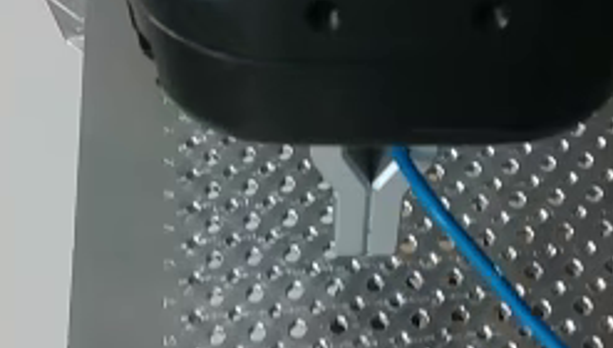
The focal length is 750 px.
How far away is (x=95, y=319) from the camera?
370 mm

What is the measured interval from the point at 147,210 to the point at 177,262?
0.034m

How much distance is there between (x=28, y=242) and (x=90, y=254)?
50mm

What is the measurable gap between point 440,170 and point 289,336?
12.1 cm

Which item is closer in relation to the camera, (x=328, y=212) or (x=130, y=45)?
(x=328, y=212)

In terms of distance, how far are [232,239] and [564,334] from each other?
17.1 centimetres

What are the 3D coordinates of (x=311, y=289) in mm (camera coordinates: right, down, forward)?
(2, 58, 374)

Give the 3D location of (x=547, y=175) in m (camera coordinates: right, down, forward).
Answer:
(0.128, 0.001, 0.401)

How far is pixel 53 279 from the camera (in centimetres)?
40.2

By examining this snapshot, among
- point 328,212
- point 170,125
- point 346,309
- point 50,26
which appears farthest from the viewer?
point 50,26

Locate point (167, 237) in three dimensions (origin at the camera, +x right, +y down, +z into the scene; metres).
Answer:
(-0.072, 0.033, 0.389)

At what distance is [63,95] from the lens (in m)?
0.458

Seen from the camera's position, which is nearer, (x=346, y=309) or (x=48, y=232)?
(x=346, y=309)

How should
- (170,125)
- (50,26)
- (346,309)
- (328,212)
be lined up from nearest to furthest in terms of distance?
(346,309)
(328,212)
(170,125)
(50,26)

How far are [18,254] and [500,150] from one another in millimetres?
267

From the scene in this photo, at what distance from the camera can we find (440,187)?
400mm

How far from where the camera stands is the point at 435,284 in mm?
374

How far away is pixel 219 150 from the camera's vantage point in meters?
0.412

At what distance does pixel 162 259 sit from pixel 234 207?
4.6 centimetres

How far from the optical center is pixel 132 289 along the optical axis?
1.238 feet

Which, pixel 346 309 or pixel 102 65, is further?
pixel 102 65

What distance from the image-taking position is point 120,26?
45.2cm

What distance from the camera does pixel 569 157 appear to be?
40.5 cm
